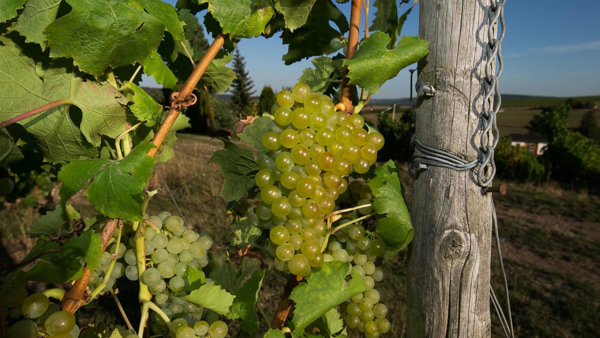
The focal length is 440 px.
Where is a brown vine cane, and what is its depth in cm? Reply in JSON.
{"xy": [157, 139], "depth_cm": 33.6}
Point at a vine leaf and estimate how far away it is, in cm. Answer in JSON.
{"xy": [111, 182], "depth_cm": 30.1}
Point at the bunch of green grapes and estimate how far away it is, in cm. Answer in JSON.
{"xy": [307, 172], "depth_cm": 35.0}
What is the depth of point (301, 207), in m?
0.349
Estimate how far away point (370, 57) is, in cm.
36.2
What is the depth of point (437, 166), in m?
0.375
